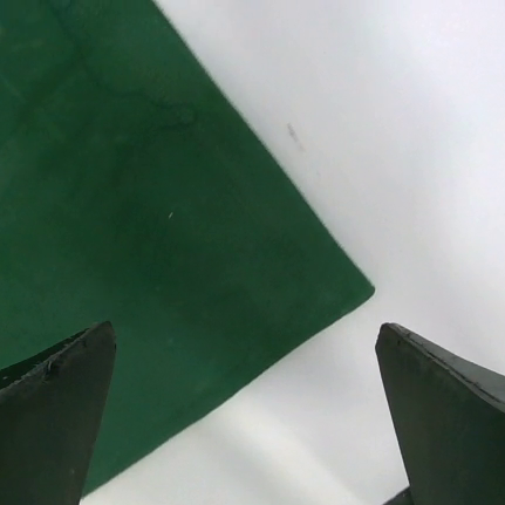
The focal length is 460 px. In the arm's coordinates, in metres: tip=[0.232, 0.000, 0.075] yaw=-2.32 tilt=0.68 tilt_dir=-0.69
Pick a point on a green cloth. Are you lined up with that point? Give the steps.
Green cloth: at (68, 181)
Where the gripper would land if lowered straight down: (254, 290)
Offset right in the image ≈ -0.082 m
Offset up in the image ≈ 0.052 m
Image right, in the arm's axes = (cos(yaw), sin(yaw)) = (cos(-2.32), sin(-2.32)) = (-0.681, -0.732)
Image up, in the arm's axes = (-sin(yaw), cos(yaw)) = (0.732, -0.681)
Move = offset right × image right + offset up × image up = -0.082 × (-0.681, -0.732) + 0.052 × (0.732, -0.681) = (0.094, 0.025) m
New position = tip + move = (0.232, 0.000) + (0.094, 0.025) = (0.326, 0.025) m
Length of the move = √(0.094² + 0.025²) = 0.097 m
Lined up (within 0.02 m)? 0.097 ≥ 0.02, so no
